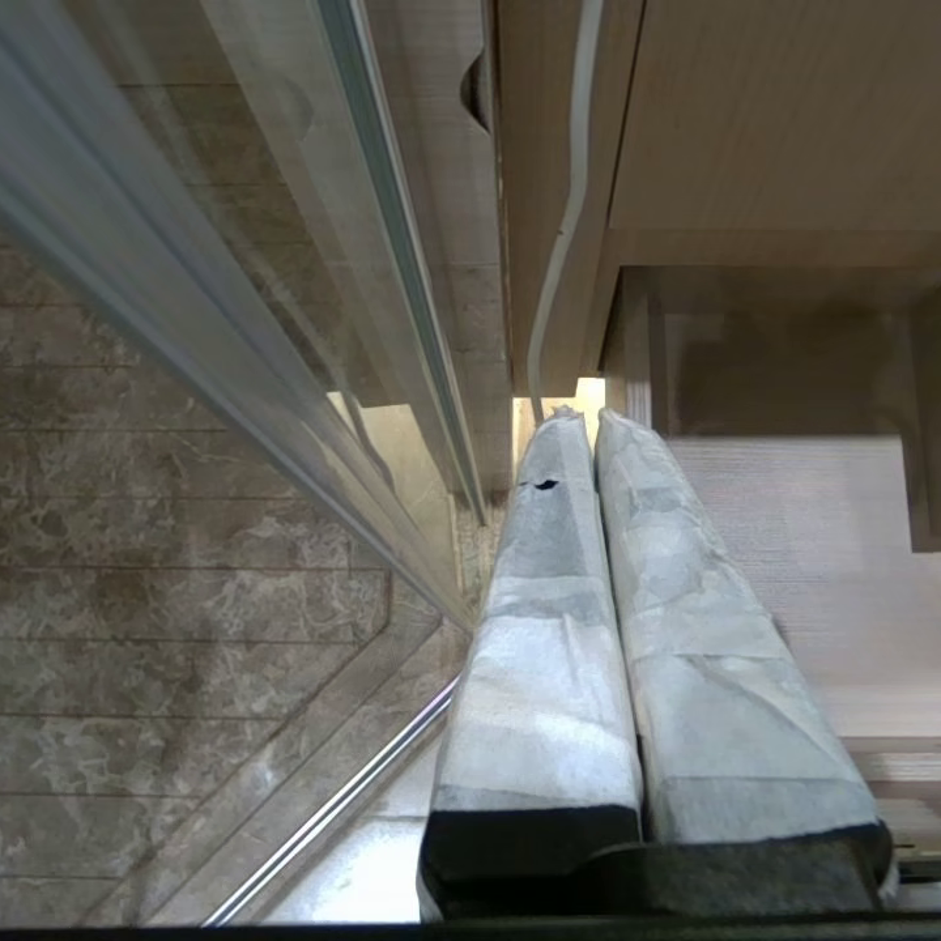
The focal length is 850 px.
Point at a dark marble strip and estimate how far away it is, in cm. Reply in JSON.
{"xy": [233, 605], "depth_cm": 82.0}
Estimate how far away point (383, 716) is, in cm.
79.2
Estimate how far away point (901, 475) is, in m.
0.646
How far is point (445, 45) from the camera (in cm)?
27.2
